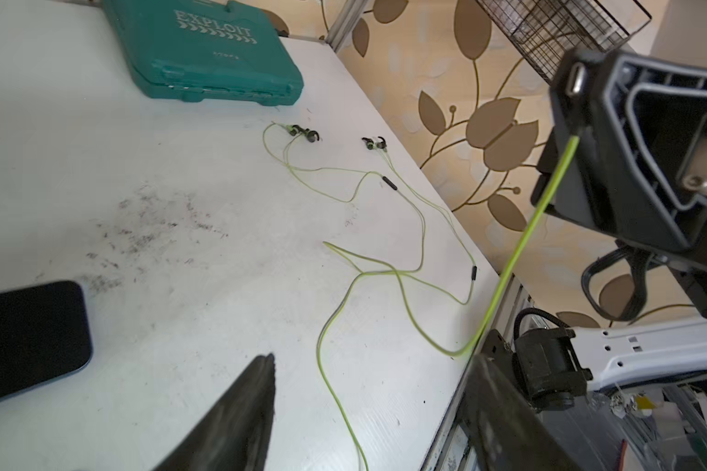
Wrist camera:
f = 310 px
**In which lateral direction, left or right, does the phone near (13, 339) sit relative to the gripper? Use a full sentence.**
The lateral correction needed for the phone near (13, 339) is to the left.

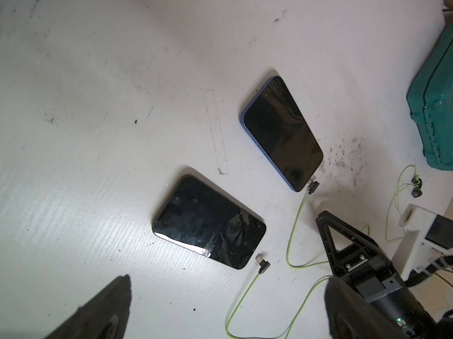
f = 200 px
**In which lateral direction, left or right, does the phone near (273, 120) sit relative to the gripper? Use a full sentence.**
The lateral correction needed for the phone near (273, 120) is to the right.

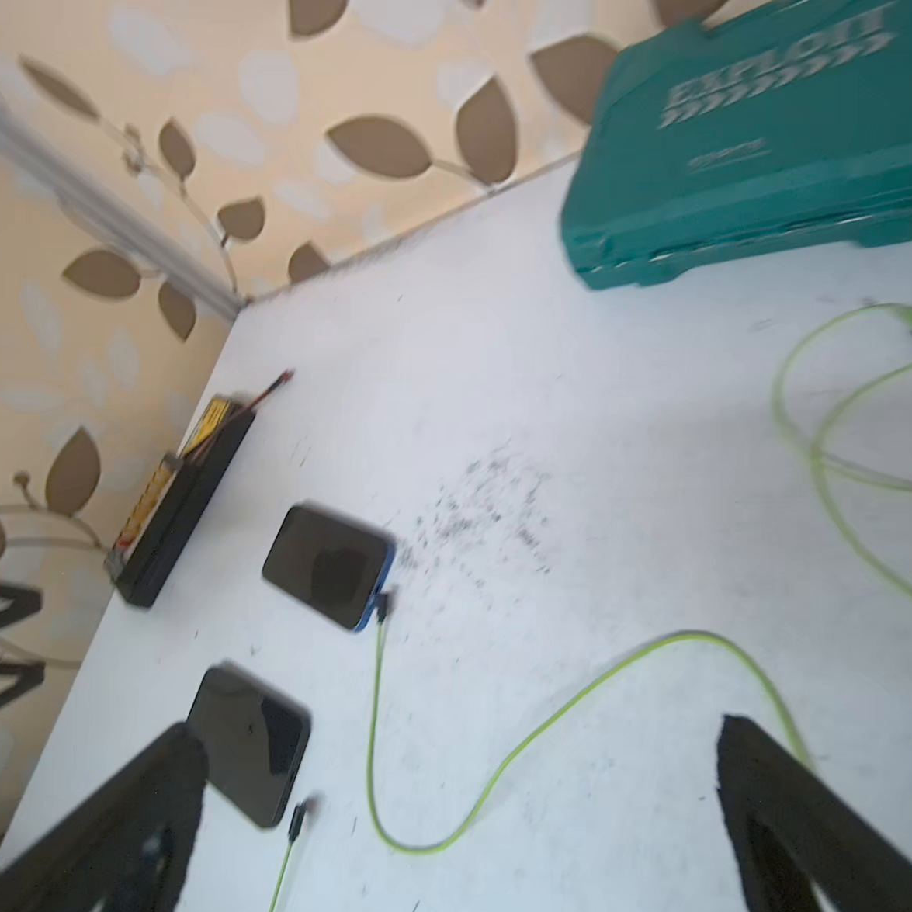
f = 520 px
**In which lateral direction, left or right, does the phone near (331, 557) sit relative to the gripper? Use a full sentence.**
The lateral correction needed for the phone near (331, 557) is to the left.

